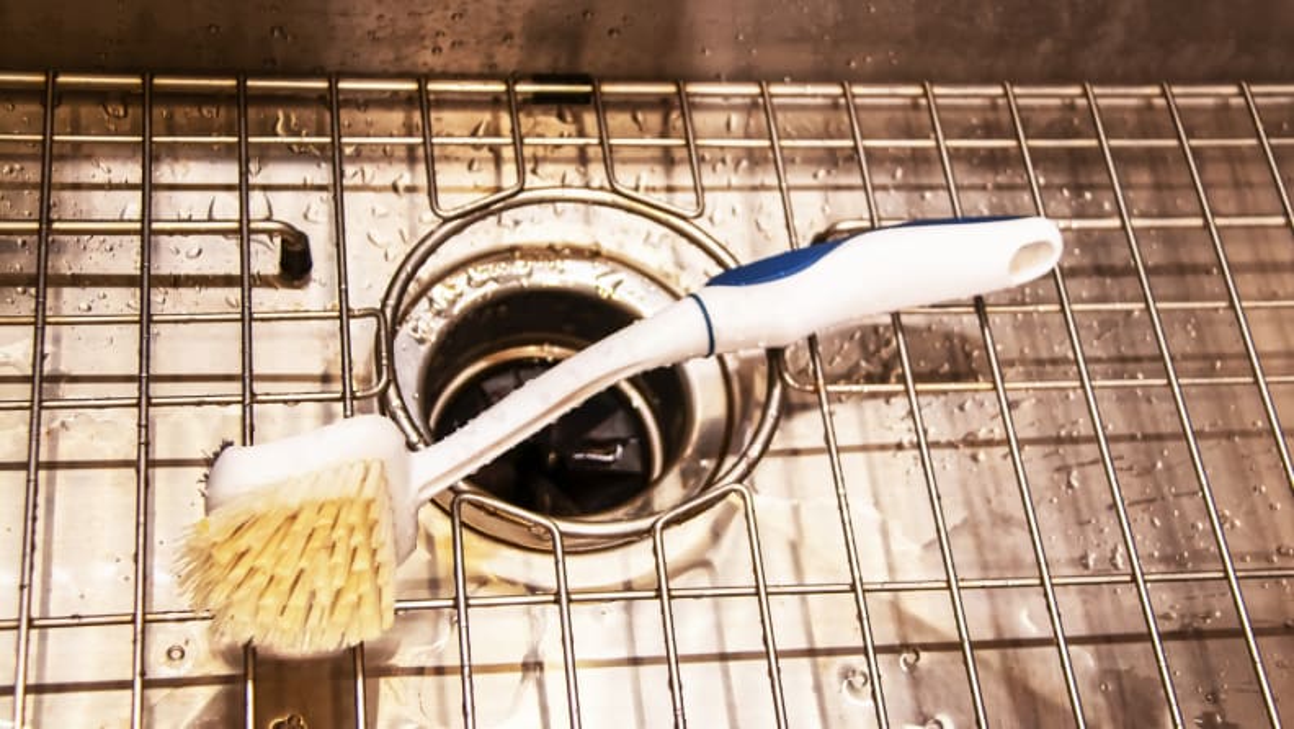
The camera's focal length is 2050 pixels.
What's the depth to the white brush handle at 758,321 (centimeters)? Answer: Roughly 57.2 centimeters.
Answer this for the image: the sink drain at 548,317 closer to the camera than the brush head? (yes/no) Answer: No.
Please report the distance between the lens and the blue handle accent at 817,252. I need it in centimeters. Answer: Roughly 58.3 centimeters.
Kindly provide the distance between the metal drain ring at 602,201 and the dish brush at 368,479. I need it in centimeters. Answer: Roughly 16.5 centimeters.
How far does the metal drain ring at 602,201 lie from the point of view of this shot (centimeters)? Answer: Roughly 64.3 centimeters.
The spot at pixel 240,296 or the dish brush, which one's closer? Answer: The dish brush.
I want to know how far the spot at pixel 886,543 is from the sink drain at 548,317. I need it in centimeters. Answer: Roughly 13.0 centimeters.
